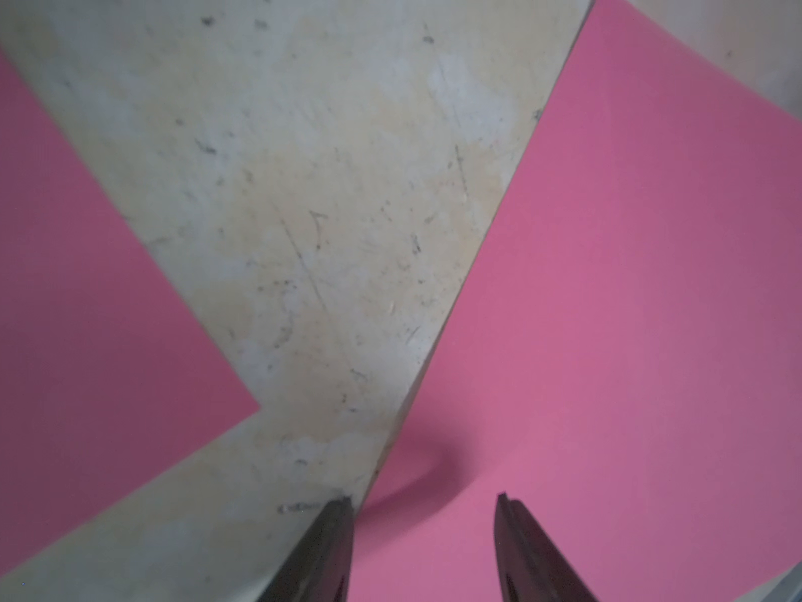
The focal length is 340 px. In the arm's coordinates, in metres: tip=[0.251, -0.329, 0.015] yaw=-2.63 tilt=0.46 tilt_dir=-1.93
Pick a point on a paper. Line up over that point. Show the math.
Paper: pixel (674, 281)
Spot straight below the gripper: (405, 494)
Gap right in the image ≈ 0.100 m
Gap up in the image ≈ 0.055 m
Image right, in the arm's axes = (cos(yaw), sin(yaw)) = (cos(-2.63), sin(-2.63)) = (-0.872, -0.490)
Image up, in the arm's axes = (-sin(yaw), cos(yaw)) = (0.490, -0.872)
Move = gap right × image right + gap up × image up = 0.100 × (-0.872, -0.490) + 0.055 × (0.490, -0.872) = (-0.060, -0.097) m
Target = tip + move = (0.251, -0.329) + (-0.060, -0.097) = (0.191, -0.426) m
Distance to move = √((-0.060)² + (-0.097)²) = 0.114 m
Lined up already (within 0.02 m)? 0.114 ≥ 0.02, so no
